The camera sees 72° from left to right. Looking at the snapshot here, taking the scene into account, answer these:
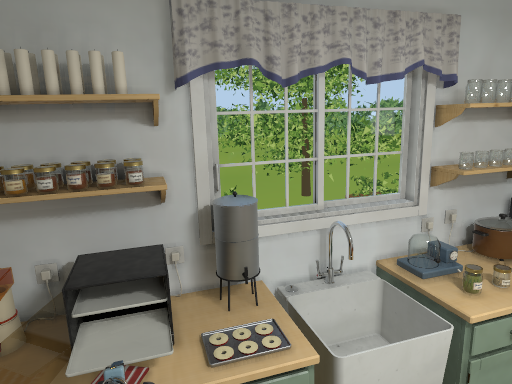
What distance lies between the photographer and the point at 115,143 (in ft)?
4.862

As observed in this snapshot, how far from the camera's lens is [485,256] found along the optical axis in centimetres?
202.1

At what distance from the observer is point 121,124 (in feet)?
4.840

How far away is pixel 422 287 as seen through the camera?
5.539 ft

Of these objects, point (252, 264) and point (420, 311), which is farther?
point (420, 311)

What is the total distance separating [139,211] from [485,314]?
152.8cm

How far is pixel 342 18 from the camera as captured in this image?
1.580 m

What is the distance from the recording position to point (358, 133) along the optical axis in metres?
9.151

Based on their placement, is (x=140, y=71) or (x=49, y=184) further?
(x=140, y=71)

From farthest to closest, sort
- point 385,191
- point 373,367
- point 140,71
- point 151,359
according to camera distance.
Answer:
1. point 385,191
2. point 140,71
3. point 373,367
4. point 151,359

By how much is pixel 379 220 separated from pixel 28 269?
1713 millimetres

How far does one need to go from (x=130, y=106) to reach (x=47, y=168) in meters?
0.413

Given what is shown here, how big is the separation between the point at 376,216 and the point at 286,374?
1036mm

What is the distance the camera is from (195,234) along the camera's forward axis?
1664 mm

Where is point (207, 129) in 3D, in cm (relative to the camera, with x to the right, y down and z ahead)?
(-21.8, -28.2, 158.8)

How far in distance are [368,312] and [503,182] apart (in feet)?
4.023

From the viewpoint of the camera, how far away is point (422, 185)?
2001mm

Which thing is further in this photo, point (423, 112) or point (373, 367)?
point (423, 112)

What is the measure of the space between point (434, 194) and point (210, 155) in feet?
4.400

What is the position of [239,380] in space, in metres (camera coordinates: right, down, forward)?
(-0.054, 0.614, 1.149)

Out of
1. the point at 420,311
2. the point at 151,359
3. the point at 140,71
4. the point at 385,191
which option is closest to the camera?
the point at 151,359

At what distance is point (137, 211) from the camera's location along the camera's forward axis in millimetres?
1562

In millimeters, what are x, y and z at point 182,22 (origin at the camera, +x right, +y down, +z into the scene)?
(-287, -663, 1379)
